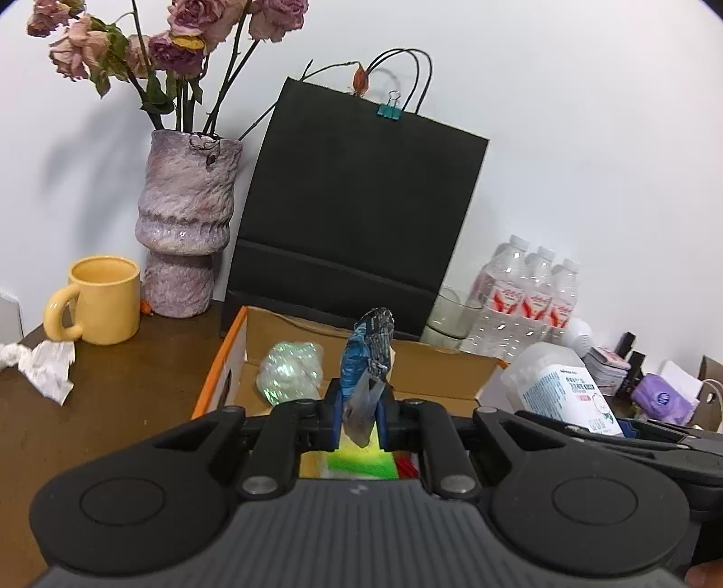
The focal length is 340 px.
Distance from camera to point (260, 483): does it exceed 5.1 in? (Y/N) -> N.
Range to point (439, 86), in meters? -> ~0.422 m.
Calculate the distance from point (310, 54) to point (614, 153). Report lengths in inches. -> ~22.6 in.
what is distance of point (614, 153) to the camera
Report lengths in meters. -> ~0.466 m.
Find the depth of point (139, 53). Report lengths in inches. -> ~9.8 in.
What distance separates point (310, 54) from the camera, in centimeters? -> ~39.0 cm.
